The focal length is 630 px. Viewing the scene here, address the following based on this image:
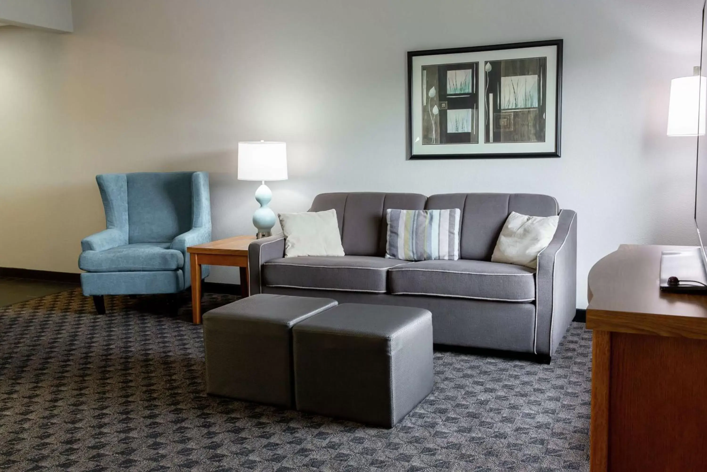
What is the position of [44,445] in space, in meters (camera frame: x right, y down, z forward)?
(-1.19, 0.81, 2.43)

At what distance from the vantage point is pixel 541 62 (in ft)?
13.1

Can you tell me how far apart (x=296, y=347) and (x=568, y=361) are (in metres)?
1.51

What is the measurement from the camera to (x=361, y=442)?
238 centimetres

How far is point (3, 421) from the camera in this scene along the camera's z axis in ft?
8.77

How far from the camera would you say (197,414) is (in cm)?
269

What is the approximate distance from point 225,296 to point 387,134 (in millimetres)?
1875

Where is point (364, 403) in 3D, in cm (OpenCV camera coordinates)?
(4, 67, 252)

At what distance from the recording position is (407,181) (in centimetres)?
451

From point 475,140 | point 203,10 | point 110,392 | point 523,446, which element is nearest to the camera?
point 523,446

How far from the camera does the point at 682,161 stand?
371cm

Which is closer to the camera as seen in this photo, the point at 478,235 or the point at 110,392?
the point at 110,392

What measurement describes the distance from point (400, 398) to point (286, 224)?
188 cm

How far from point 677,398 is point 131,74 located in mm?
5143

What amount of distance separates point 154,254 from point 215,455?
2.40 meters

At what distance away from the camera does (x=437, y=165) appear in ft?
14.4

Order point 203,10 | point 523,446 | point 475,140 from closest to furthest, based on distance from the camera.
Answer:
point 523,446 < point 475,140 < point 203,10

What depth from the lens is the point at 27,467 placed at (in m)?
2.24

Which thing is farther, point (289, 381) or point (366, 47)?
point (366, 47)

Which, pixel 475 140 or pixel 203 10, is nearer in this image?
pixel 475 140

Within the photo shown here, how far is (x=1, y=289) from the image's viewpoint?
5613 millimetres

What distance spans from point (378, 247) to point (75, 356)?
1.95 m

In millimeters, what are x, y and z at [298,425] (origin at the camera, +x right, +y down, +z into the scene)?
(-224, 771, 2553)
